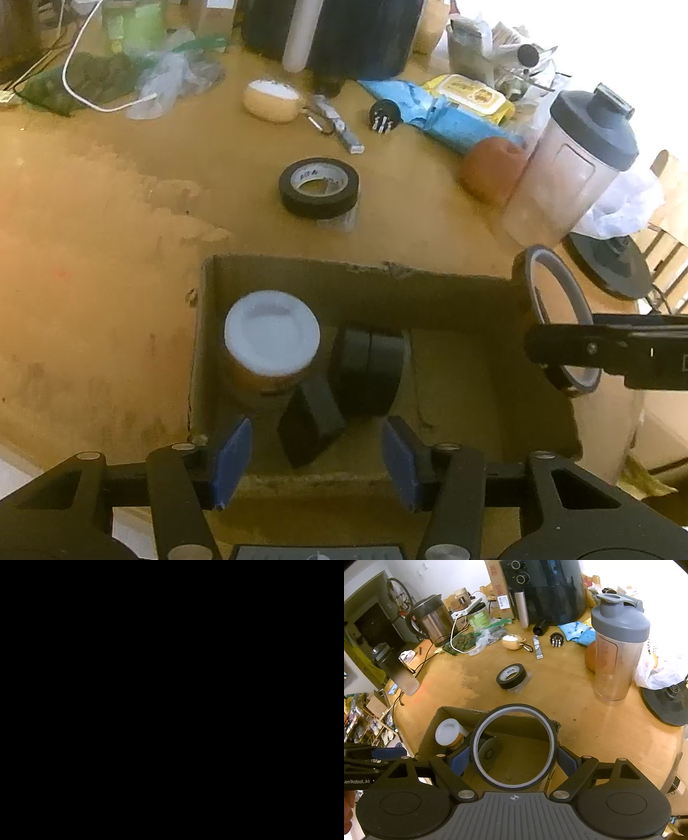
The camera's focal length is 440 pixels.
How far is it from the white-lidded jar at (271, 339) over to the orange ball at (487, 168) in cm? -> 33.1
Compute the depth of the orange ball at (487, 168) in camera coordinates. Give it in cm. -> 45.1
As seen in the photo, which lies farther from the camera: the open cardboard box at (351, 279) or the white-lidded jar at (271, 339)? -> open cardboard box
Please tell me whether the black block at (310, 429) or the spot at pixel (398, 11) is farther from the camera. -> spot at pixel (398, 11)
